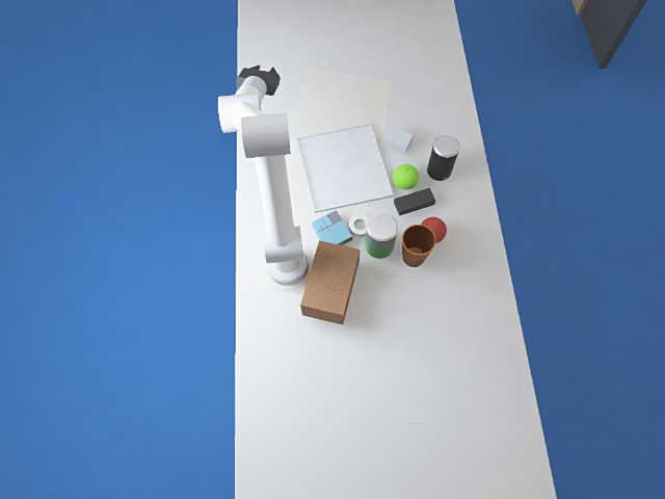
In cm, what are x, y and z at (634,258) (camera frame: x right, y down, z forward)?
(113.5, 3.3, 215.3)

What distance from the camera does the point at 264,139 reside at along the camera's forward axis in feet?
3.422

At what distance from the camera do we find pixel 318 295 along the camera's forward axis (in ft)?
4.312

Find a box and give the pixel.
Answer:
(330,282)

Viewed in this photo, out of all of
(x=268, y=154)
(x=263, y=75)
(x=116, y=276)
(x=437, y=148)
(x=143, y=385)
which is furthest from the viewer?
(x=116, y=276)

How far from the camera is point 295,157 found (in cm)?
156.1

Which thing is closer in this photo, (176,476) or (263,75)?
(263,75)

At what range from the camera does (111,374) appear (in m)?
1.987

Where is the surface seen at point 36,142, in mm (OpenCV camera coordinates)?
(-1234, -445, 2390)

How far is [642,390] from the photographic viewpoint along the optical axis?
76.81 inches

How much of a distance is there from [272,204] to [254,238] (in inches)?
12.16

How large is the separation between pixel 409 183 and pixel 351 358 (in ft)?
1.544

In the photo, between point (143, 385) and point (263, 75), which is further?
point (143, 385)

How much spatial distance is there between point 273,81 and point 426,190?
47.7cm

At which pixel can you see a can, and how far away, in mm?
[380,235], 1340 mm

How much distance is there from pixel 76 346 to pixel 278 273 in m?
1.052

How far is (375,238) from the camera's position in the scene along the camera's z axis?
52.74 inches

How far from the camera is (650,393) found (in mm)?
1947

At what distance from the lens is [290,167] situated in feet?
5.075
